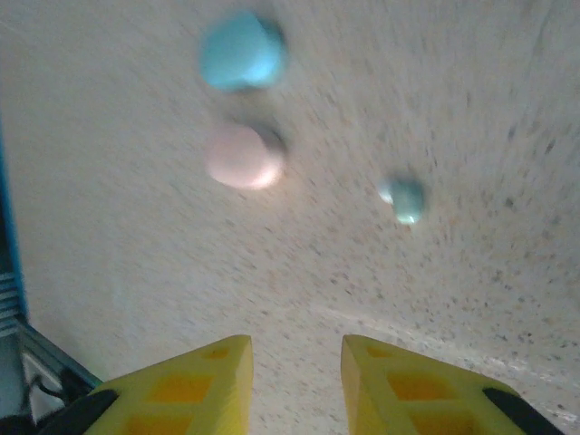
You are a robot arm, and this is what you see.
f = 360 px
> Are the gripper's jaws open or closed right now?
Open
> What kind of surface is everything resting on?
A pale, speckled, stone-like surface
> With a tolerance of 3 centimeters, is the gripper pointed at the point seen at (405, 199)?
Nope.
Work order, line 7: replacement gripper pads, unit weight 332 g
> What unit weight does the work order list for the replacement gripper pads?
332 g
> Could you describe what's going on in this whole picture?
A gripper with two yellow jaws is pointed at a pale speckled surface. Three small objects lie there: a light blue one, a pale pink one and a smaller shiny greenish one. Part of something blue and grey, with some dark parts, shows at the left edge.
